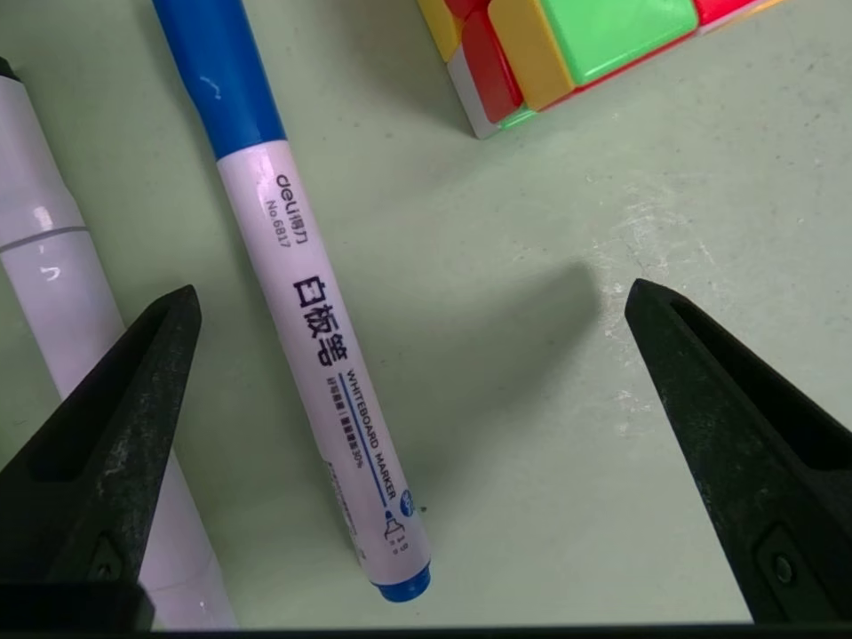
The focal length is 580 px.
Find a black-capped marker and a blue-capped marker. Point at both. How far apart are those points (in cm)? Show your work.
Black-capped marker: pixel (37, 239), depth ~ 11.5 cm
Blue-capped marker: pixel (299, 311), depth ~ 11.9 cm
Offset across the image ~ 5.5 cm
Depth offset = 11.9 - 11.5 = 0.4 cm
Distance = sqrt(offset across the image**2 + depth offset**2) = sqrt(5.5**2 + 0.4**2) = 5.5 cm
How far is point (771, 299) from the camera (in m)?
0.140
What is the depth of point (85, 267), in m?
0.120
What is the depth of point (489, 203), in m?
0.133
